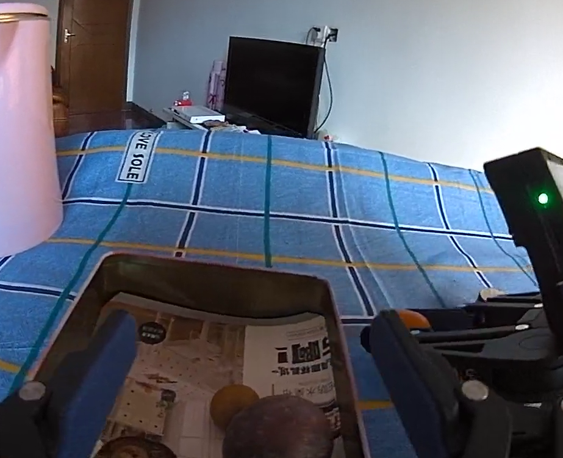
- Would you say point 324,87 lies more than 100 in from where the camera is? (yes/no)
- No
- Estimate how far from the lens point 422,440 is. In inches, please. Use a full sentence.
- The depth of point 422,440 is 2.9 in.
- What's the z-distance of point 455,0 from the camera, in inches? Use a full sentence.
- Point 455,0 has a depth from the camera of 44.8 in.
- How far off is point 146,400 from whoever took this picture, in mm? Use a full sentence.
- From the lens, point 146,400 is about 182 mm away.
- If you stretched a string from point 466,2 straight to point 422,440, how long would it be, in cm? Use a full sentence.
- The segment joining point 466,2 and point 422,440 has a length of 153.1 cm.
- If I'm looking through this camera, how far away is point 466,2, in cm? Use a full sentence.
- Point 466,2 lies at roughly 110.2 cm from the camera.
